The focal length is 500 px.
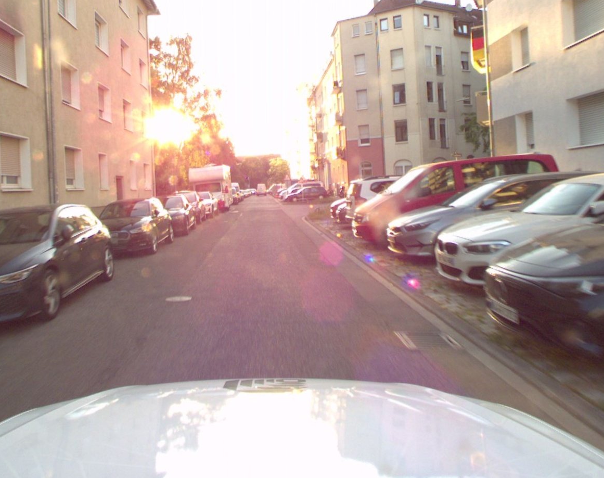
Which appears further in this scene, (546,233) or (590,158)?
(590,158)

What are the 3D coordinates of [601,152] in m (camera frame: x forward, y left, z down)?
(13.51, -7.56, -2.25)

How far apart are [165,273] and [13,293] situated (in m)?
3.38

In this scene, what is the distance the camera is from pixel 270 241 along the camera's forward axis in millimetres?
13463

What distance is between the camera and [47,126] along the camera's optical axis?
15.5 meters

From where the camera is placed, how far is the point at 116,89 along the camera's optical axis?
76.6 feet

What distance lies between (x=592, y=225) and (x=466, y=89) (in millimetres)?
49587

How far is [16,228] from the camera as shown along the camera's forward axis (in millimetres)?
7272

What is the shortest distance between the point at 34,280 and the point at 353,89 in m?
46.9

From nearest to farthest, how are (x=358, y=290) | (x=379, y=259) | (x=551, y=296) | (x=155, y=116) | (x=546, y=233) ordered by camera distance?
(x=551, y=296) < (x=546, y=233) < (x=358, y=290) < (x=379, y=259) < (x=155, y=116)

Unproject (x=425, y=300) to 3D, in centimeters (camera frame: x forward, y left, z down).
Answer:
(667, -152, 74)

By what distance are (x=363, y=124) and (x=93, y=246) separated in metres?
44.5

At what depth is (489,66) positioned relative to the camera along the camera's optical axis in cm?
1898

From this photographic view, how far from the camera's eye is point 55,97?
52.9ft

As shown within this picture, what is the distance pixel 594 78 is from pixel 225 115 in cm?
4040

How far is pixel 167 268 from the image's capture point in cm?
945

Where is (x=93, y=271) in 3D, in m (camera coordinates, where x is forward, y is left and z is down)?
(7.86, 3.36, 0.51)

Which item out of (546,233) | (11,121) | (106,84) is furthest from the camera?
(106,84)

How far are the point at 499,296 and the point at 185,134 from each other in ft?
134

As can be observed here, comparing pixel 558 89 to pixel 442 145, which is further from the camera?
pixel 442 145

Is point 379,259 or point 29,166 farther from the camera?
point 29,166

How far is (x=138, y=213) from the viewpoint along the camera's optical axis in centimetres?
1239

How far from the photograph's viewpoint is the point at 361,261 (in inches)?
401
